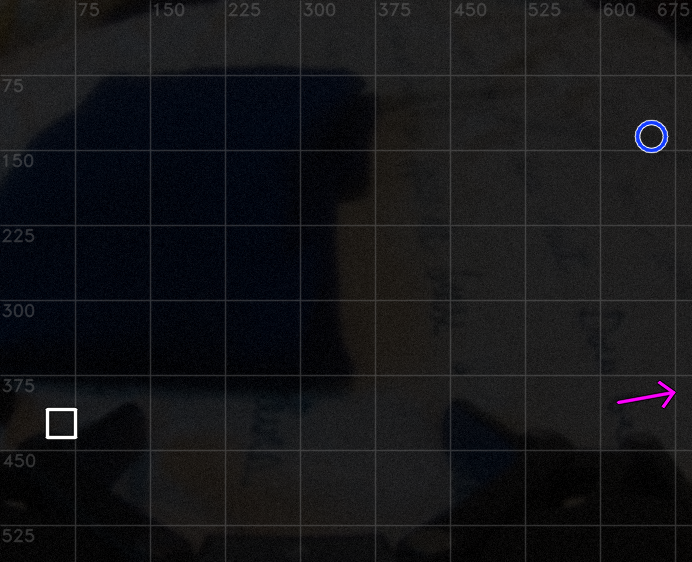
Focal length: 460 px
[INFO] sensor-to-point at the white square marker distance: 14.7 centimeters
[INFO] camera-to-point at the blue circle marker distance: 30.7 centimeters
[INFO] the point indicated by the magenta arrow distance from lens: 15.2 centimeters
